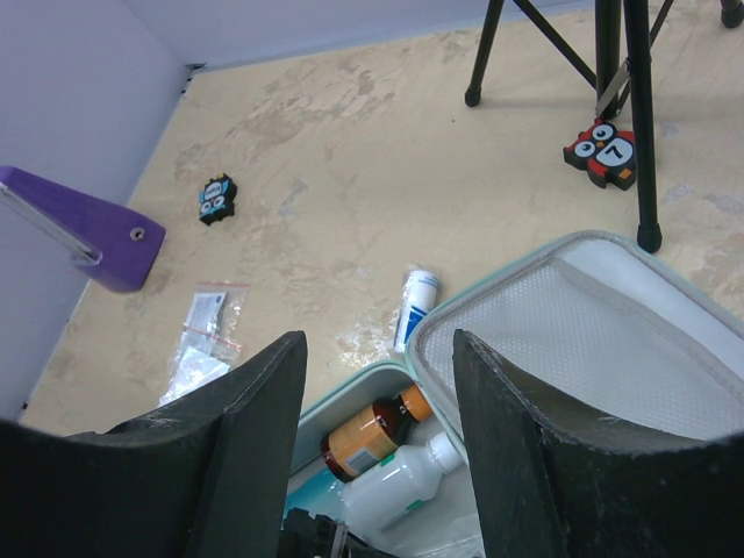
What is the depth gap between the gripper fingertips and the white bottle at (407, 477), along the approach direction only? 29 mm
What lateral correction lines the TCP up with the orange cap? 30 mm to the right
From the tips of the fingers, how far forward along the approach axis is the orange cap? 83 mm
